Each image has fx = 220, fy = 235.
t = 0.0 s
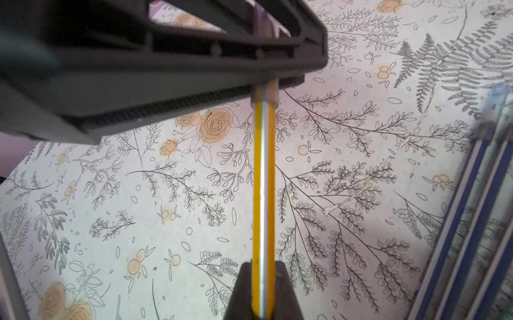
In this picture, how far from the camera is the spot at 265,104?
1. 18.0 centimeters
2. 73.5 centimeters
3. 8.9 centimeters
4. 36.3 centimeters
3
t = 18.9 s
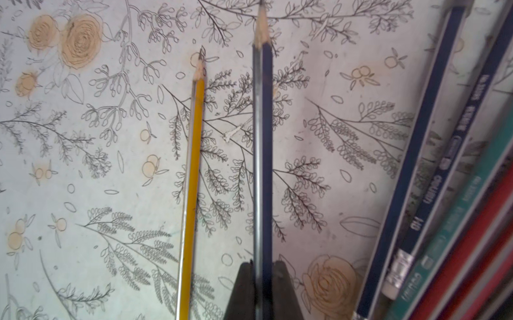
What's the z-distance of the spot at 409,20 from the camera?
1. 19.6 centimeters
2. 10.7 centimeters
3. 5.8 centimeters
2
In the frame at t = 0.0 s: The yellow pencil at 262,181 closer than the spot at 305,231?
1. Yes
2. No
1
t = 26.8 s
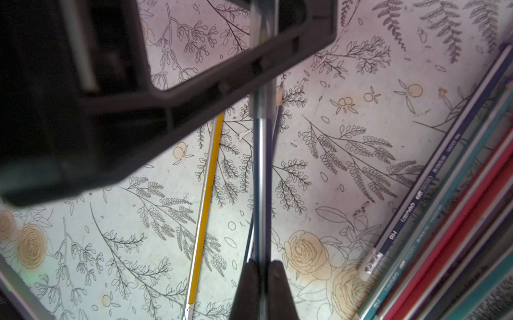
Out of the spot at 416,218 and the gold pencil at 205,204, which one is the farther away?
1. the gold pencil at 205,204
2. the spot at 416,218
1
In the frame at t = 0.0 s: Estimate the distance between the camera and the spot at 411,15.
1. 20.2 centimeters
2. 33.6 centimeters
1
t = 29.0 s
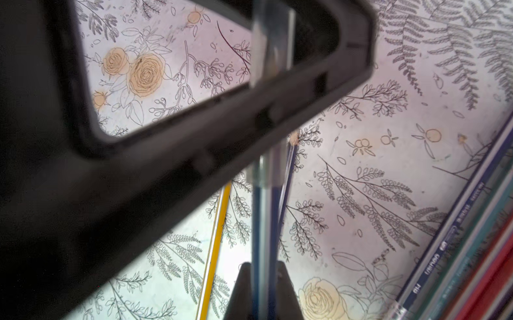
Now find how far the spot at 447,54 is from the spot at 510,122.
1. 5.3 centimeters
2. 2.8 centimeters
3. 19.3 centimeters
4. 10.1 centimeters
1
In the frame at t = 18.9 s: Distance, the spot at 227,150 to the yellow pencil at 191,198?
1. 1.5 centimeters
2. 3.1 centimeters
2
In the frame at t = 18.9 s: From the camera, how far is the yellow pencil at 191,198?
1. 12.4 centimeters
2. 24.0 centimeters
1
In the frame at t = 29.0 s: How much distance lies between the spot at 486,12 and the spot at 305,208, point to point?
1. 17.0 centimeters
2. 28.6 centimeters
1
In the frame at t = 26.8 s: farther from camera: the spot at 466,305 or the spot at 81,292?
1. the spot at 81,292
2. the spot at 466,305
1
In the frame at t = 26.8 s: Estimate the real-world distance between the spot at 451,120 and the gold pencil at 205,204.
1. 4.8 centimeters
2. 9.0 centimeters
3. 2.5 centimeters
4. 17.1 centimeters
4
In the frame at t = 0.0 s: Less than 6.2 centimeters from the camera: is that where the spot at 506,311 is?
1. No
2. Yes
1
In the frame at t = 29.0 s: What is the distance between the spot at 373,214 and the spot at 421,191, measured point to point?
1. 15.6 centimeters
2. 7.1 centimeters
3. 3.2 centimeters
3
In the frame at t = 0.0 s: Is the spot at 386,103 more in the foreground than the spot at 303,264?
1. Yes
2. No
2
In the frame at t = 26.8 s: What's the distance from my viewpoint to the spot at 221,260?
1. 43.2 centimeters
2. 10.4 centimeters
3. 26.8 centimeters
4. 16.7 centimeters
4
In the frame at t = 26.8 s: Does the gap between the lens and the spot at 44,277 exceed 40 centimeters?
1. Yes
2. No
2
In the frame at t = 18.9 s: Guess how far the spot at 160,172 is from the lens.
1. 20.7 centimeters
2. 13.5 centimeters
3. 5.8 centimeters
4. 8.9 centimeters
2
